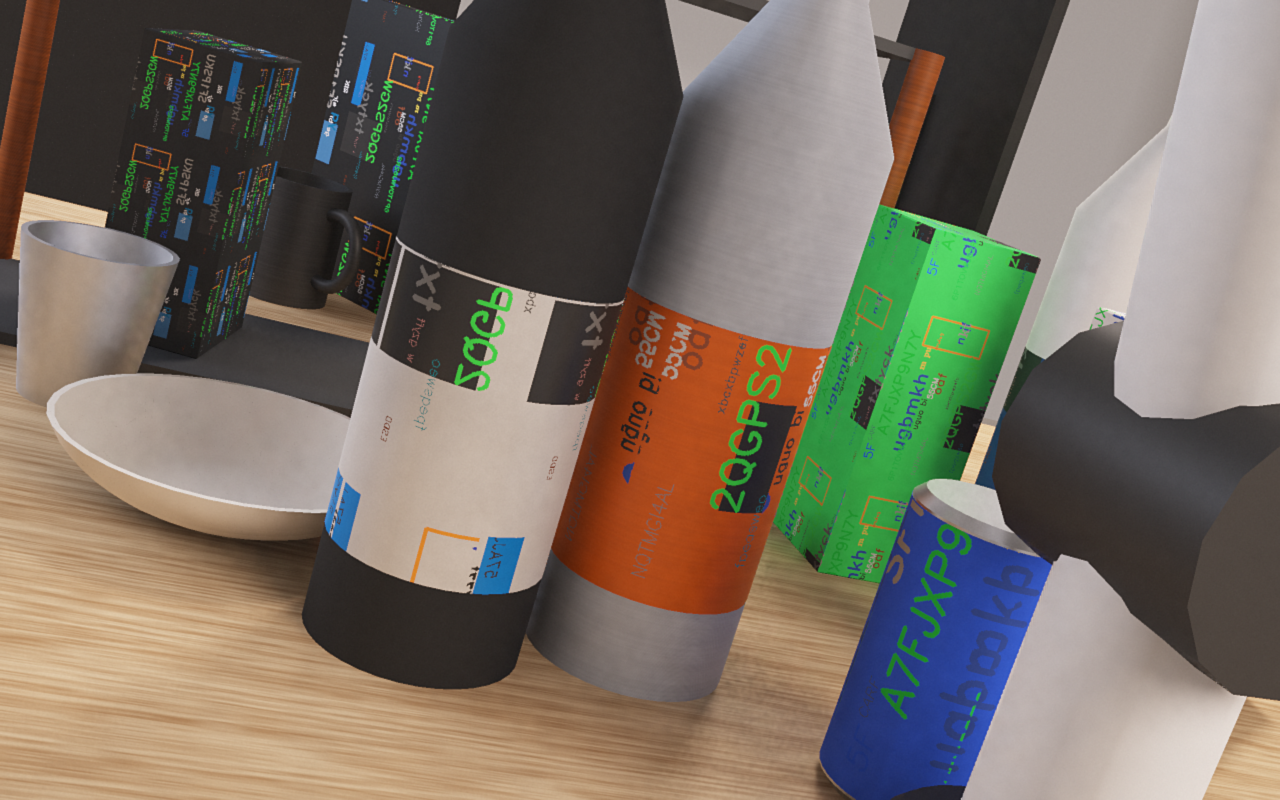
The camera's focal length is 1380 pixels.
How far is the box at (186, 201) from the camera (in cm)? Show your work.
True size ~ 17.9 cm
Edge pixels: (154, 347), (224, 39)
Size in the image = sqrt((224 - 154)**2 + (347 - 39)**2) = 316 px
Distance = focal length * true size / size in the image = 1380 * 17.9 / 316 = 78.2 cm
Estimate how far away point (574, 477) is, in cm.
56.5
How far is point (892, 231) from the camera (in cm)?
77.3
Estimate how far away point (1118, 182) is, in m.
0.70
